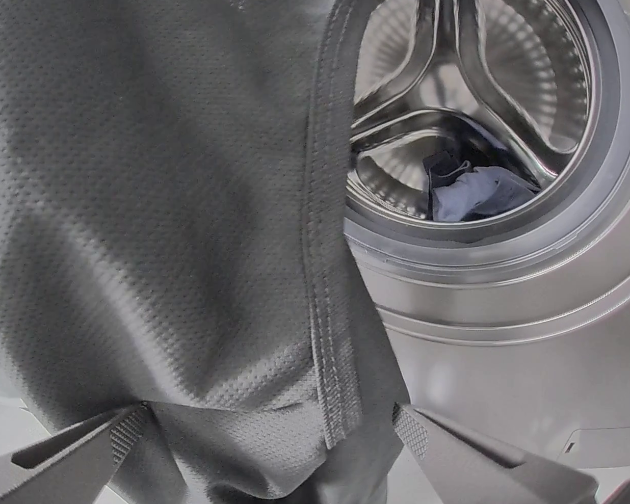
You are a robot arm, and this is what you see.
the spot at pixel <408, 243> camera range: 236 mm
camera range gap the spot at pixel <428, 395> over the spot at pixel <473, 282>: 71 mm
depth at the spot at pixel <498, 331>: 209 mm
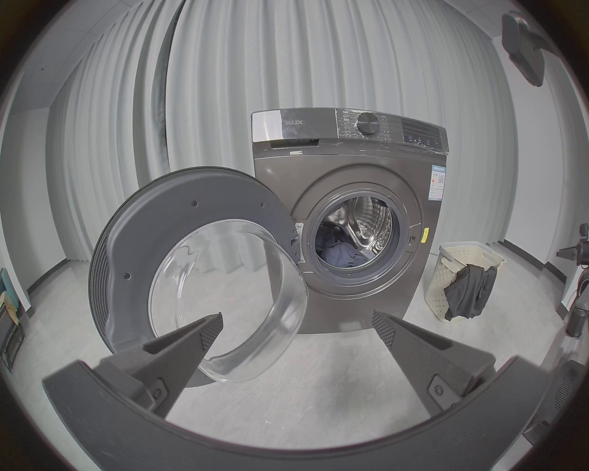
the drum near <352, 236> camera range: 772 mm
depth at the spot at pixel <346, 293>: 544 mm
